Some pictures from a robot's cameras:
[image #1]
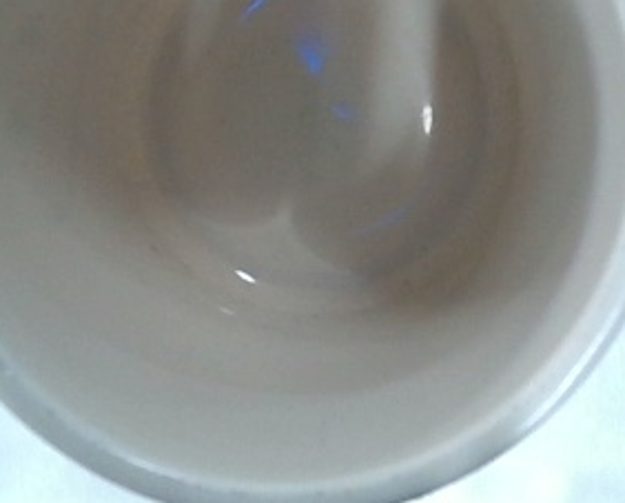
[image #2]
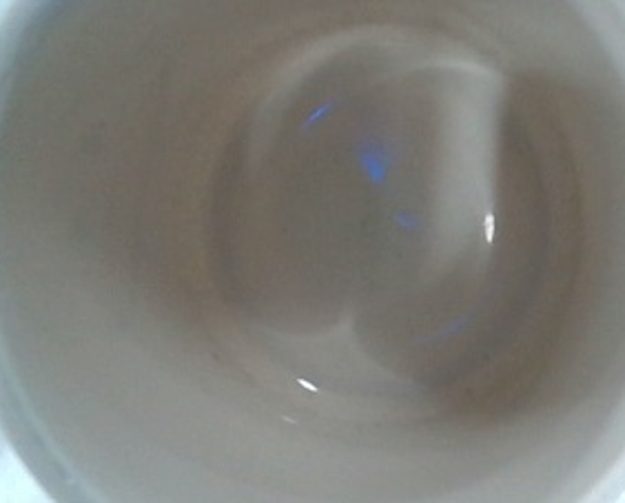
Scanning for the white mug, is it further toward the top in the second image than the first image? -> No.
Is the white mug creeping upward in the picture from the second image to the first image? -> Yes.
